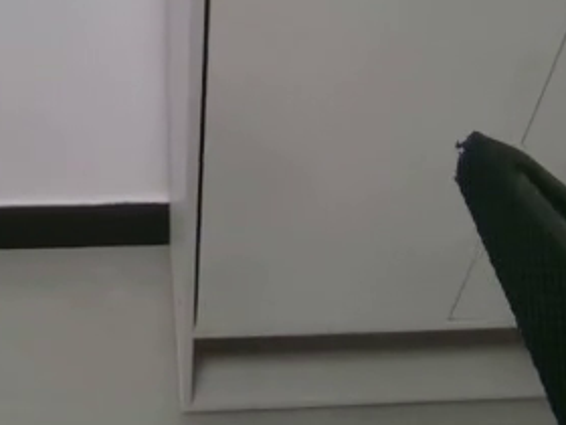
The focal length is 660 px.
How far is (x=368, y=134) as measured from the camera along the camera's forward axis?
0.499 m

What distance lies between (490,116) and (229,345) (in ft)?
1.219

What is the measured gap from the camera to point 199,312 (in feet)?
1.930

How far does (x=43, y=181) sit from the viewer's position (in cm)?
76.8

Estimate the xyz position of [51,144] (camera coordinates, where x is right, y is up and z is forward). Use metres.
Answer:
(-0.273, 0.079, 0.738)

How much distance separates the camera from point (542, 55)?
19.14 inches

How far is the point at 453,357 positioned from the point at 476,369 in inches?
1.09

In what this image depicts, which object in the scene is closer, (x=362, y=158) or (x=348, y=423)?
(x=362, y=158)

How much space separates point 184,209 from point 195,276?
0.065 meters

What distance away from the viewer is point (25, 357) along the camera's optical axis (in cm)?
70.8

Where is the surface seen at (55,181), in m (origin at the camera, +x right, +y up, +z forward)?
(-0.279, 0.037, 0.771)

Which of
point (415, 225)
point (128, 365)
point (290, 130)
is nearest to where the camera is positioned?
point (290, 130)

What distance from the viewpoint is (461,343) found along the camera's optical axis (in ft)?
2.569

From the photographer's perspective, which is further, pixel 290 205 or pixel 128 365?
pixel 128 365

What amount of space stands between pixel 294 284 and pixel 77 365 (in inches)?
11.36

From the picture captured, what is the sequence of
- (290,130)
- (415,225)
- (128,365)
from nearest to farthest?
(290,130) < (415,225) < (128,365)

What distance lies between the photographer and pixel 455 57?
1.546 ft

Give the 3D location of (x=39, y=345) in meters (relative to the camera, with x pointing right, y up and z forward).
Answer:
(-0.278, -0.153, 0.720)

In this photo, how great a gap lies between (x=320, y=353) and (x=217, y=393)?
123 millimetres

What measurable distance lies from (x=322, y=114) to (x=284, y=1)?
9.4cm

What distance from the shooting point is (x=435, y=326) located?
0.677m

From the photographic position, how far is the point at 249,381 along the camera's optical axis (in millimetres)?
715
